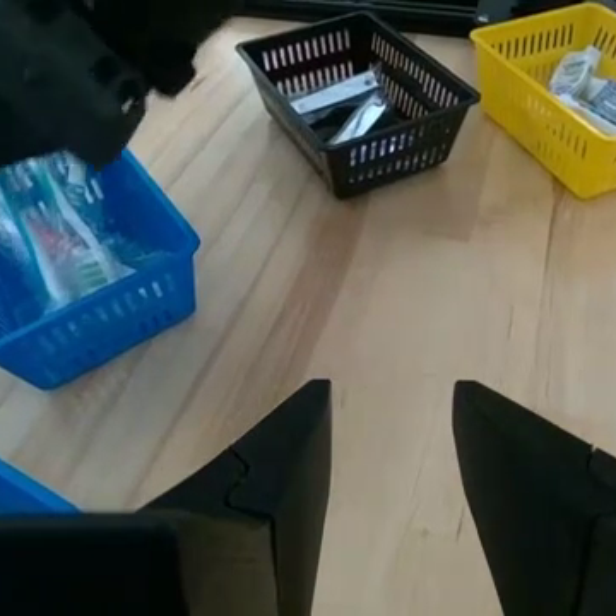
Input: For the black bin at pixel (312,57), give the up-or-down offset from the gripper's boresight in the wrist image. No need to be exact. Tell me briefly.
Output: Offset is 4 inches up.
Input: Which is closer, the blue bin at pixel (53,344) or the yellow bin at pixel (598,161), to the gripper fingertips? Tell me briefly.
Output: The blue bin, it's closer.
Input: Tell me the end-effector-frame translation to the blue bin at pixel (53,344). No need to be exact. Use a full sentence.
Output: The gripper should go 6 inches left, 2 inches down and 6 inches forward.
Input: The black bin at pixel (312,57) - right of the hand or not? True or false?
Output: false
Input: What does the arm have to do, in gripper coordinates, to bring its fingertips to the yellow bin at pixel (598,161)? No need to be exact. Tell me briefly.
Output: Go 5 inches right, 1 inch up and 9 inches forward.
